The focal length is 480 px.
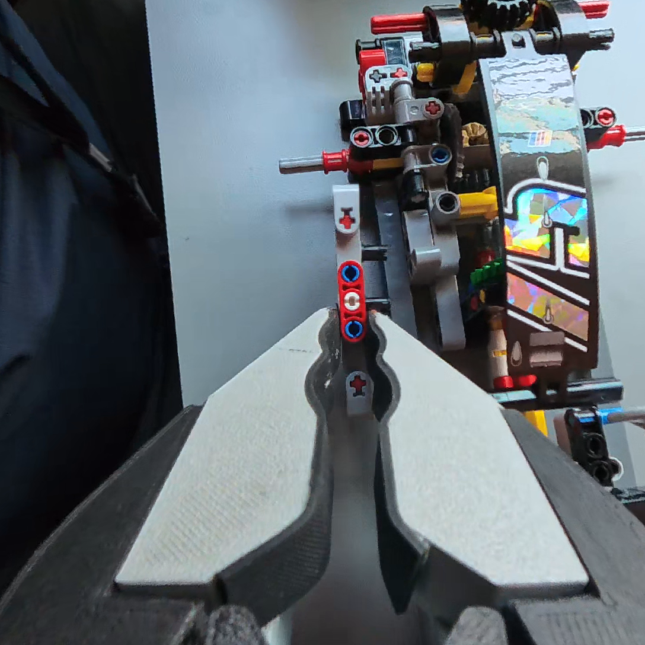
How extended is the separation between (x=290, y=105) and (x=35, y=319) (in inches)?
5.18

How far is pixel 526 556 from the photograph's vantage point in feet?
0.21

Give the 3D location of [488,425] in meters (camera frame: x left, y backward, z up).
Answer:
(-0.032, -0.088, -0.020)

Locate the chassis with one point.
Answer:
(493, 194)

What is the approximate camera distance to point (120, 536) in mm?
70

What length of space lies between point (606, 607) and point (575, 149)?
0.11 metres

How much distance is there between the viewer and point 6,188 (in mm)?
195

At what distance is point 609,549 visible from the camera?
0.06 metres

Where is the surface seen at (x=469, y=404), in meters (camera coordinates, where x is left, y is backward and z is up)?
(-0.030, -0.094, -0.017)

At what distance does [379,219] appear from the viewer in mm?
167

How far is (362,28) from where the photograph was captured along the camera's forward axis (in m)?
0.20

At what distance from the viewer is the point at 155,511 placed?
0.240ft

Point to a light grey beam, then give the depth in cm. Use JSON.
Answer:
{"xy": [357, 391], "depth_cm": 14.3}

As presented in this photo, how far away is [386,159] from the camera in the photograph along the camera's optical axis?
0.522ft
